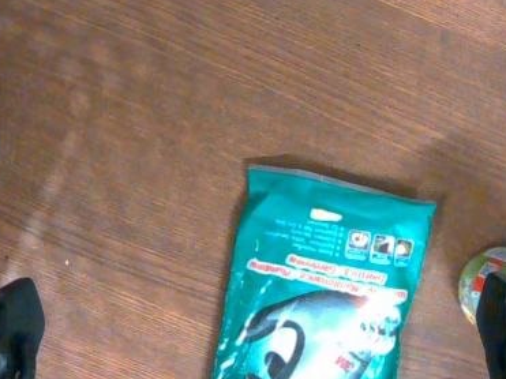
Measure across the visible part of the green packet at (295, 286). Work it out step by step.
Physical size: about 12.8 cm
Opposite edges: (231, 274), (408, 307)
Size in pixels = sqrt((408 - 231)^2 + (307 - 274)^2) = 180 px
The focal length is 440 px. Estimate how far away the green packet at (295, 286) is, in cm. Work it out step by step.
Depth = focal length * physical size / size in pixels = 440 * 12.8 / 180 = 31.3 cm
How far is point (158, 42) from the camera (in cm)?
34.3
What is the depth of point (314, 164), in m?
0.341
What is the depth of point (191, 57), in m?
0.344
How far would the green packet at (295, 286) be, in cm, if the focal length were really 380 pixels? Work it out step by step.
Depth = focal length * physical size / size in pixels = 380 * 12.8 / 180 = 27.0 cm
